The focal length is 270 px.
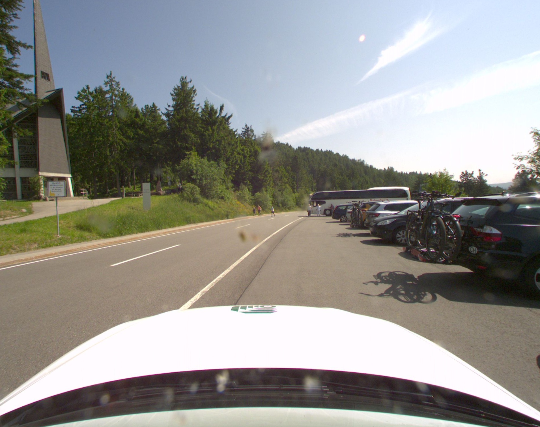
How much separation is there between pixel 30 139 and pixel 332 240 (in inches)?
1442

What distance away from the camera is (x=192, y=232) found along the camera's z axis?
58.4 ft

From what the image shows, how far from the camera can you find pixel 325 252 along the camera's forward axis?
8700mm

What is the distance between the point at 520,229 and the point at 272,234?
10.7 meters

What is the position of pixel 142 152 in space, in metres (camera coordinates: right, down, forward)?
(-24.73, -11.54, 50.51)

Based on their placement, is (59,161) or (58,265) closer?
(58,265)

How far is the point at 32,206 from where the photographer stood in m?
23.6

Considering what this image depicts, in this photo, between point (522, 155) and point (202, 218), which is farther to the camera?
point (202, 218)

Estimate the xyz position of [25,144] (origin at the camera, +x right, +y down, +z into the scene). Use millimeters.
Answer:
(-28290, -7762, 29149)

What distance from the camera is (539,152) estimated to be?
10.2 meters

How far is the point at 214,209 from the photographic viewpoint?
3436 cm

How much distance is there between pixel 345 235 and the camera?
42.6ft

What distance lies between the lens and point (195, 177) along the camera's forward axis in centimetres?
3476

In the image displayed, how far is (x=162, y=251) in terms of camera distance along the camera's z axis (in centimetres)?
945

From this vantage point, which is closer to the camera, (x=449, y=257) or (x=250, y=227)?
(x=449, y=257)

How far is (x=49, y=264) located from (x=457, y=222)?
34.0ft

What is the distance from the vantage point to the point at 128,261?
7779mm

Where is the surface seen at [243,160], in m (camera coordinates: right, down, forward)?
(-6.39, -12.46, 63.79)

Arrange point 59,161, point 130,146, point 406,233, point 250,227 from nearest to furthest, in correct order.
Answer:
point 406,233 < point 250,227 < point 59,161 < point 130,146

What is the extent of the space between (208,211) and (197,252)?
24.1 m

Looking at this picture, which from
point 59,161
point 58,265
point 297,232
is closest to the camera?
point 58,265

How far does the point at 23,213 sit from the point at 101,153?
30.2m

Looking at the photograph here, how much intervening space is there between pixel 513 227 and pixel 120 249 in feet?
37.4
